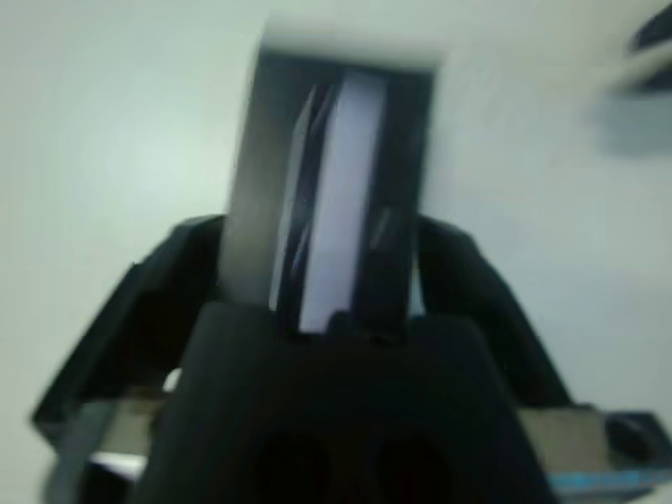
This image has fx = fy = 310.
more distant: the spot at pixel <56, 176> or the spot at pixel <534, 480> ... spot at pixel <56, 176>
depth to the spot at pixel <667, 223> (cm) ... 11.5
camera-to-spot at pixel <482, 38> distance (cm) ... 11.0
